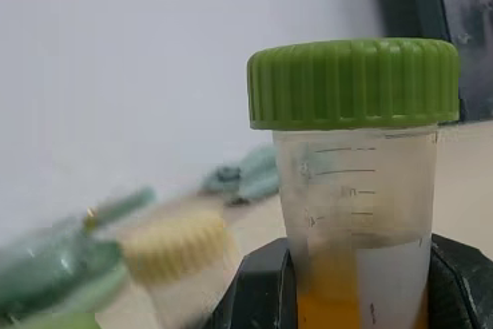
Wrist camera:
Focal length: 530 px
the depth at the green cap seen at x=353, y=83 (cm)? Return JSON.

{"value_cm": 6.9}

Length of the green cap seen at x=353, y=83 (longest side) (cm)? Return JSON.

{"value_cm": 3.1}

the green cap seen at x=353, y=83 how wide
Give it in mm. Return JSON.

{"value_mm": 12}

